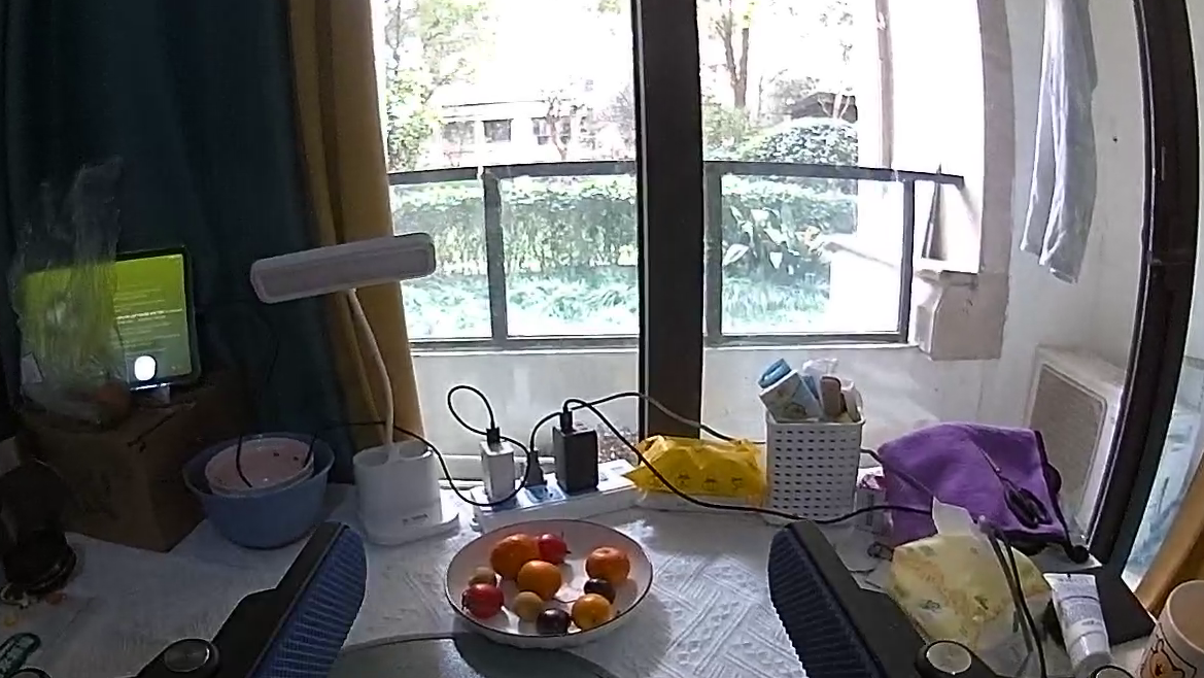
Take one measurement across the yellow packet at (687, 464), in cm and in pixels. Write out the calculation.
Physical size ≈ 13.0 cm
Edge pixels: (642, 459), (765, 475)
Size in the image = √((765 - 642)² + (475 - 459)²) = 124 px
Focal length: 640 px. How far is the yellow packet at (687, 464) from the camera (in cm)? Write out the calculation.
Distance = focal length × physical size / size in the image = 640 × 13.0 / 124 = 67.1 cm
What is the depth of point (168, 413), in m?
0.583
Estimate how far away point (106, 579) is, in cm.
49.0
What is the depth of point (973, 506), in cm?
49.3
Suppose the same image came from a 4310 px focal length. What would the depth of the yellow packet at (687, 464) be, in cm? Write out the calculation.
Distance = focal length × physical size / size in the image = 4310 × 13.0 / 124 = 451.9 cm
